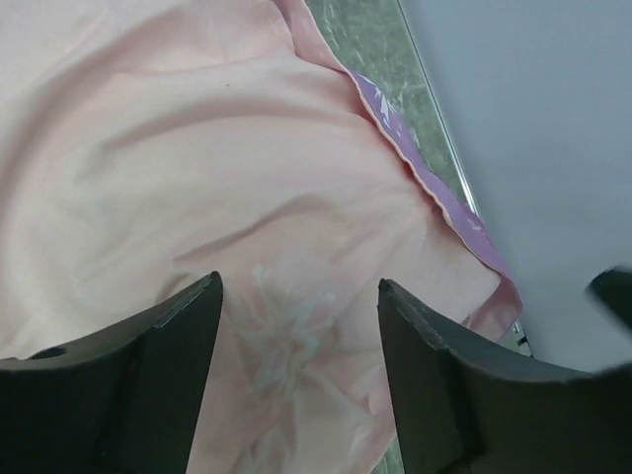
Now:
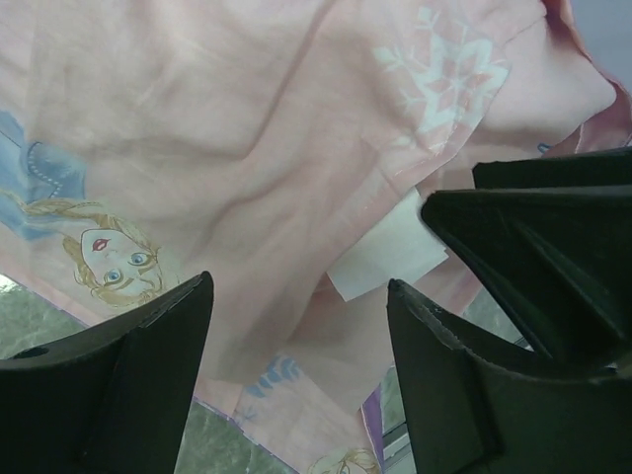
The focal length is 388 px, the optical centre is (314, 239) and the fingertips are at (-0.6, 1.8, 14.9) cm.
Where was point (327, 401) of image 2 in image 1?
out of view
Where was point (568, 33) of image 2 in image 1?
[452, 230]
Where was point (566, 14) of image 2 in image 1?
[446, 217]
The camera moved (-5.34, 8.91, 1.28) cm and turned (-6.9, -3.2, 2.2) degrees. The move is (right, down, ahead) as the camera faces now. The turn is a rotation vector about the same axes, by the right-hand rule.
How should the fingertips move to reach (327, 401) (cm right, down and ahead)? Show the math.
Same point in image 1: out of view, so can't triangulate
Estimated depth ≈ 34.2 cm
Right of the camera = (x - centre x) * depth / focal length = (327 - 314) * 34.2 / 388 = 1.1 cm
Down from the camera = (y - centre y) * depth / focal length = (401 - 239) * 34.2 / 388 = 14.3 cm
From the fingertips = (right, down, depth) - fingertips = (1.1, 14.3, 34.2) - (-0.6, 1.8, 14.9) = (1.7, 12.5, 19.3) cm
Between the fingers? no
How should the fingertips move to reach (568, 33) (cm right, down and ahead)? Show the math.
Same point in image 1: (452, 230)
Lens distortion: small
Without the rotation = (452, 230) rotated by (6.9, 3.2, -2.2) degrees = (477, 176)
Parallax in y = 176 - 33 = 143 px
Pixels from centre = 176 - 239 = -63 px
Depth = (focal length * move down - pixels from centre * move ahead) / parallax = (388 * 8.91 - (-63) * 1.28) / 143 = (3457.08 - (-80.64)) / 143 = 3537.72 / 143 = 24.7 cm
Right of the camera ≈ 16.4 cm
Down from the camera ≈ -13.3 cm
From the fingertips = (right, down, depth) - fingertips = (16.4, -13.3, 24.7) - (-0.6, 1.8, 14.9) = (17.0, -15.1, 9.8) cm
Between the fingers? no
